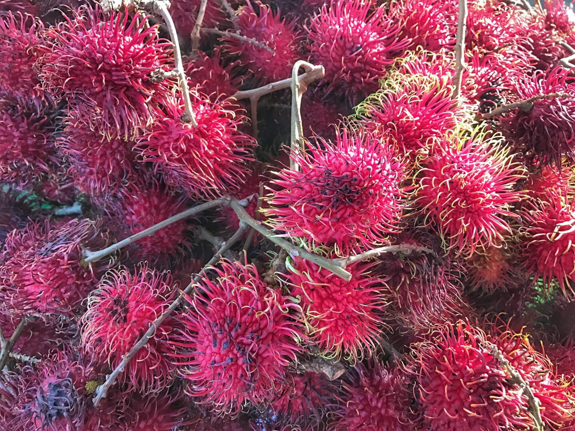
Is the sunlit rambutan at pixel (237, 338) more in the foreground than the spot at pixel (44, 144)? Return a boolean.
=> True
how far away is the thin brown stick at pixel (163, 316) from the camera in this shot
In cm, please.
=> 21.6
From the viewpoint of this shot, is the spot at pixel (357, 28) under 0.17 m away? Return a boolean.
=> False
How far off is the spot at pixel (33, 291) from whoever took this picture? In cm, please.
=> 23.4
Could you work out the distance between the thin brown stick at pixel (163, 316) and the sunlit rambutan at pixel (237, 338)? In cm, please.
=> 3.8
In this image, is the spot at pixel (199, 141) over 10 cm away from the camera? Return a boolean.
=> True
